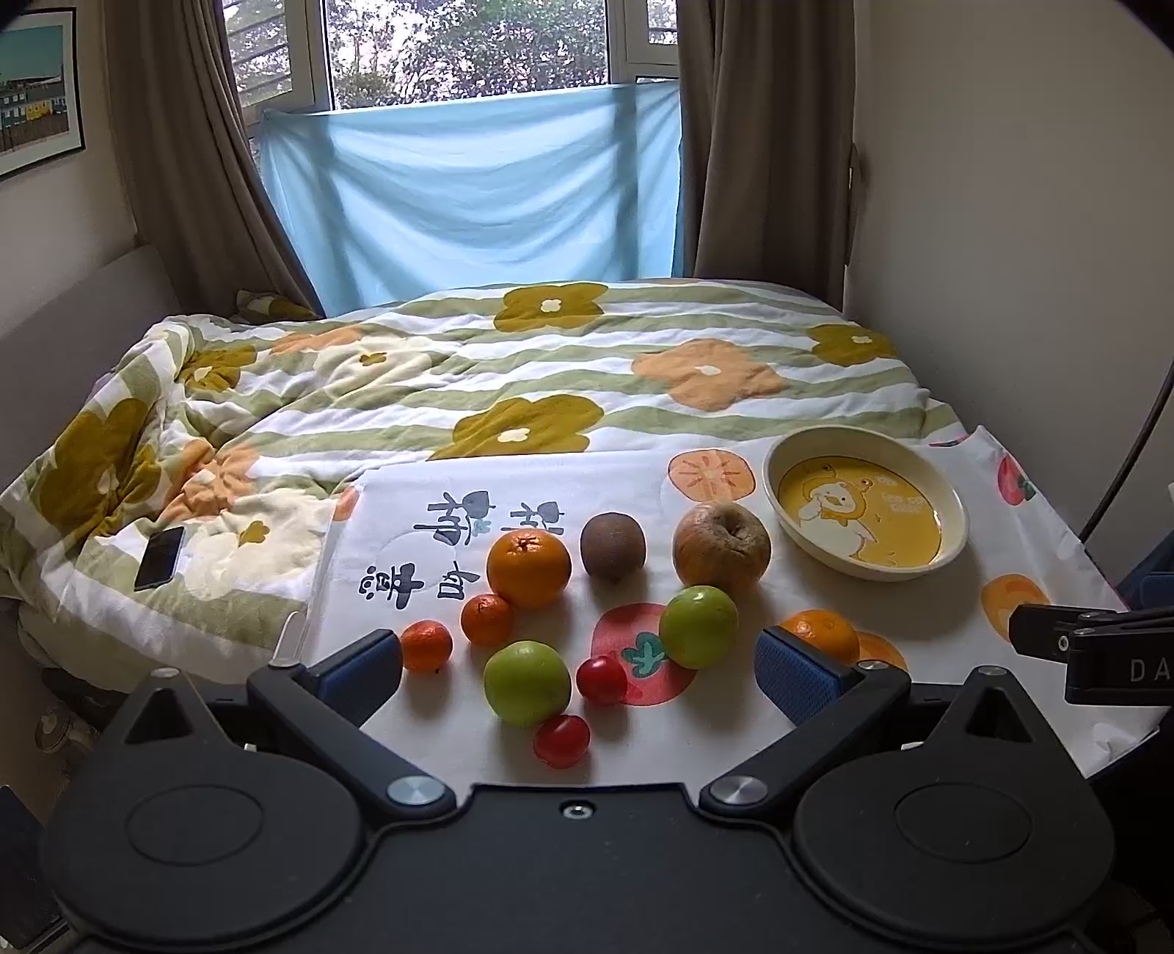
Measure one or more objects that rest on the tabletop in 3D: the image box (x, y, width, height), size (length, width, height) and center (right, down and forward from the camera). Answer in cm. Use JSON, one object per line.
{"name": "red cherry tomato", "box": [533, 714, 57, 55], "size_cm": [3.2, 2.7, 2.2], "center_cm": [-1.3, 15.6, 29.3]}
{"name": "green fruit", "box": [483, 641, 89, 86], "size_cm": [4.8, 4.1, 4.6], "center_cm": [-3.4, 12.9, 30.8]}
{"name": "red cherry tomato", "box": [576, 655, 52, 50], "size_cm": [2.8, 2.6, 2.2], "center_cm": [1.0, 12.9, 32.4]}
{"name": "green fruit", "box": [658, 586, 80, 83], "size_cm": [4.7, 3.7, 4.7], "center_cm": [7.1, 10.1, 33.6]}
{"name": "orange fruit", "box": [399, 620, 54, 52], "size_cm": [3.3, 2.9, 3.0], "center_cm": [-10.5, 11.6, 34.2]}
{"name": "red yellow apple", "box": [673, 502, 98, 91], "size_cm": [6.4, 5.4, 6.1], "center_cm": [9.3, 6.0, 37.5]}
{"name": "orange fruit", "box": [486, 528, 86, 81], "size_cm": [5.4, 4.5, 4.7], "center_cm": [-4.0, 7.0, 38.2]}
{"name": "brown kiwi", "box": [580, 512, 66, 71], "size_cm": [4.9, 4.4, 3.2], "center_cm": [2.0, 5.8, 40.5]}

